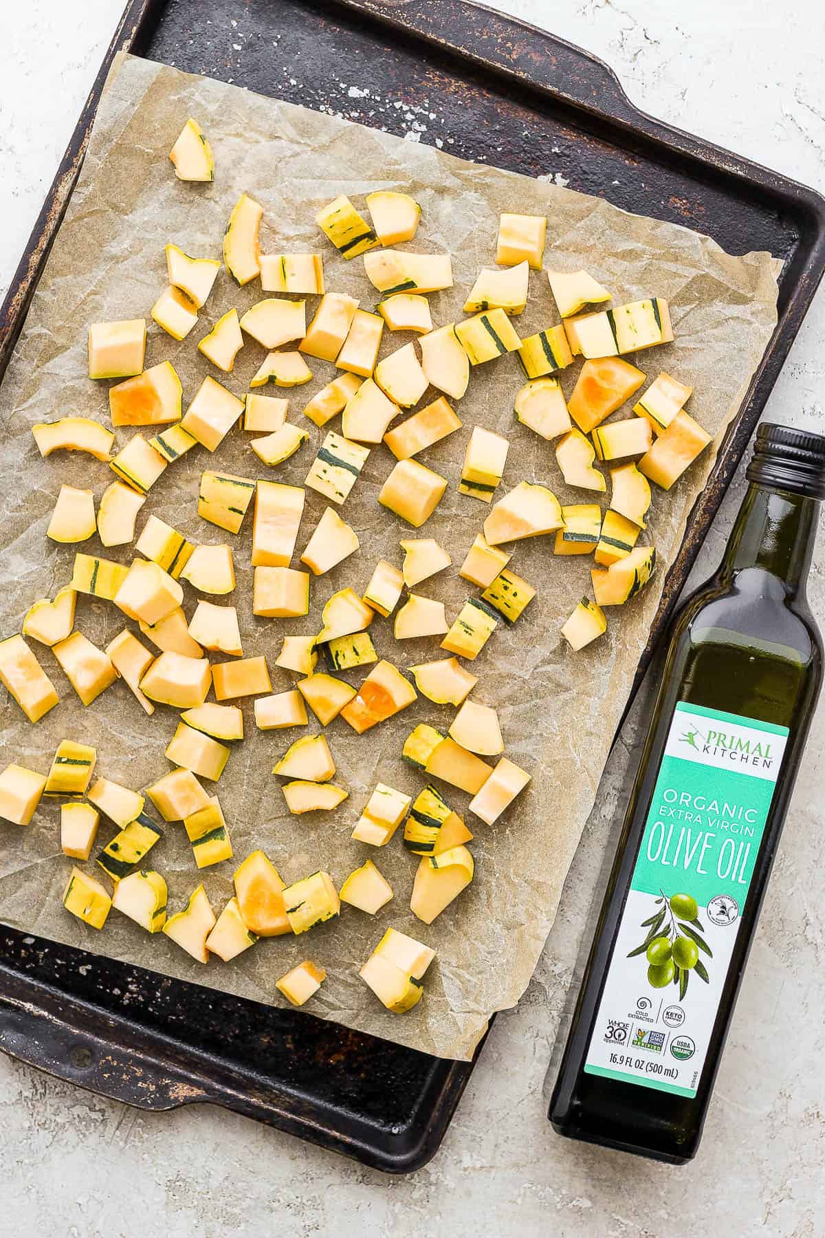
[request] Estimate how far from the lens the bottle label seen at (684, 897) is.
[reply] 47.4 centimeters.
[request] What's the distance to the cubed delicata squash seen at (244, 241) from the camera position?
[reply] 47.9 centimeters.
[request] Is the spot at pixel (284, 934) less than 30 centimeters from the camera? Write 1 for yes and 0 for no.
[reply] 0
[request] How far from the camera would you say the squash cube with green stripe seen at (129, 847) is?
[reply] 48.6 centimeters.
[request] What distance is the spot at pixel (666, 42) from the camera at?
[reply] 51.8 centimeters.
